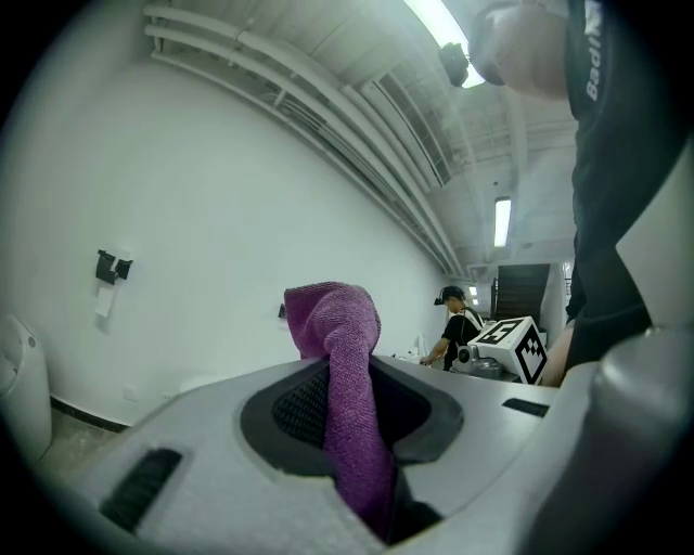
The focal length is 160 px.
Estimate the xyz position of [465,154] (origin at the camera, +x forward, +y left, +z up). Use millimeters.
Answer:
(1218, -1221, 1260)

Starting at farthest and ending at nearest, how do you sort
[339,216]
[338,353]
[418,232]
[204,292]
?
1. [418,232]
2. [339,216]
3. [204,292]
4. [338,353]

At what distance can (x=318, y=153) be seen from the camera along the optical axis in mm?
1302

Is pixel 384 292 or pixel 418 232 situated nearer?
pixel 384 292

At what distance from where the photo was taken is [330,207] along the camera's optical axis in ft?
4.574

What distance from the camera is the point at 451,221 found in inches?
91.70

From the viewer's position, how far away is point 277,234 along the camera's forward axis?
3.496ft

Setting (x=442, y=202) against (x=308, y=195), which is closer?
(x=308, y=195)

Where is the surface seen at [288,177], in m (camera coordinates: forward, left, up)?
(1.120, 0.442, 0.779)

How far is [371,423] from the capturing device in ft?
0.234

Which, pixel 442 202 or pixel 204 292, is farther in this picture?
pixel 442 202

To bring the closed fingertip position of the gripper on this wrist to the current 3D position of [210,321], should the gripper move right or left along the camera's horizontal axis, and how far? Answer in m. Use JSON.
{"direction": "left", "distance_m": 0.781}

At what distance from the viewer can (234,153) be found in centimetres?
82.8

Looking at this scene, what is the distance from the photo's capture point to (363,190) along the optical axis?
5.650ft

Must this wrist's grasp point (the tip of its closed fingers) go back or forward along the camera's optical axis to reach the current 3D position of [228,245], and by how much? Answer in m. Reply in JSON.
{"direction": "forward", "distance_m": 0.741}

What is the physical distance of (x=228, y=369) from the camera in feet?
2.630

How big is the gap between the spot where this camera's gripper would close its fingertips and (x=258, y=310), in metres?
1.041

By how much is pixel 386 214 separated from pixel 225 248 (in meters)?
1.835

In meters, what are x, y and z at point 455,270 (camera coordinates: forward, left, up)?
(3.377, -2.534, 0.163)

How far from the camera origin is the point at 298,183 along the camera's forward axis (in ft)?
3.860

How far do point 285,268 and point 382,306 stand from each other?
3.954 ft

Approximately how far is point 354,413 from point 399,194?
193.8 centimetres

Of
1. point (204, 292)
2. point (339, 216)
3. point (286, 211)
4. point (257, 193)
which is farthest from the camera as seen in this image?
point (339, 216)

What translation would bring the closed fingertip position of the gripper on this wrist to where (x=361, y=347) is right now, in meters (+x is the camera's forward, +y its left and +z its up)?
(-0.017, -0.001, 0.012)

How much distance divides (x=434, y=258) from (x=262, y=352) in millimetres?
3483

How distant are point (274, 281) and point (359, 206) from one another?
3.842 feet

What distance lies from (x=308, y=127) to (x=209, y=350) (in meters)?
1.845
